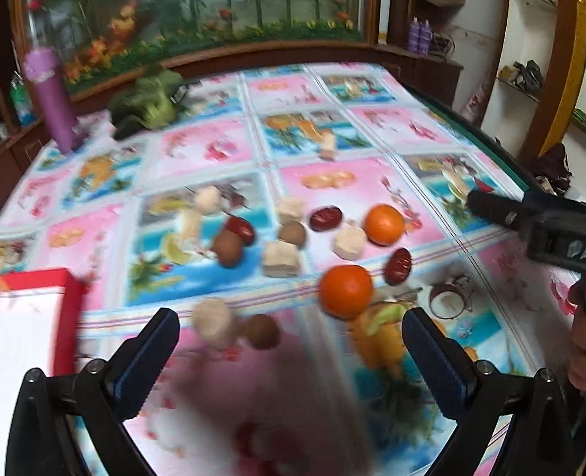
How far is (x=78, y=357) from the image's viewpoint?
5.04 inches

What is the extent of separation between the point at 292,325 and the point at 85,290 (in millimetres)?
172

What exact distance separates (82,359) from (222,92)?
45.5 cm

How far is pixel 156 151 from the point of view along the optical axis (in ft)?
0.97

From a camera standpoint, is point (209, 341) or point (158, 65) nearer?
point (209, 341)

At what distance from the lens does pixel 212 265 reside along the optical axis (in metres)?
0.19

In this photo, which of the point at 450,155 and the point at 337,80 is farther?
the point at 337,80

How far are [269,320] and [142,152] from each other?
28.9 centimetres

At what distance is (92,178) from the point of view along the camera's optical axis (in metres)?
0.27

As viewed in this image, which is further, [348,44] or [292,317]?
[348,44]

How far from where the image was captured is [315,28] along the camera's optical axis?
1.00 m

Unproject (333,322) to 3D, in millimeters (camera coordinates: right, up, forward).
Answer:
(25, -52, 157)

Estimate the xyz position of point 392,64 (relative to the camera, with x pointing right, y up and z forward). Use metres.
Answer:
(0.529, 0.918, 1.104)

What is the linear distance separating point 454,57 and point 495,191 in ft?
5.12

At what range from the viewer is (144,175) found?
0.26 metres

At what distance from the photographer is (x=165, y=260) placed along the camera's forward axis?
0.19 meters

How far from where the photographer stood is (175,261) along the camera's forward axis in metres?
0.19

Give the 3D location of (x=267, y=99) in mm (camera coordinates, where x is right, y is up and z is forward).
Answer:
(-42, 231, 398)

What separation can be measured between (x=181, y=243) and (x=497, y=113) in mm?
1439

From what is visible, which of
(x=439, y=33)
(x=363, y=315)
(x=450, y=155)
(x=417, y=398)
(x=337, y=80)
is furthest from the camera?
(x=439, y=33)

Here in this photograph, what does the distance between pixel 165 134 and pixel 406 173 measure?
323mm

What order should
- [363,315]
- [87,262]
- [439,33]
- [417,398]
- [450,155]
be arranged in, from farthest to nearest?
[439,33] → [450,155] → [87,262] → [363,315] → [417,398]

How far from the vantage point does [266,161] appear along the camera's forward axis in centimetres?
26.9
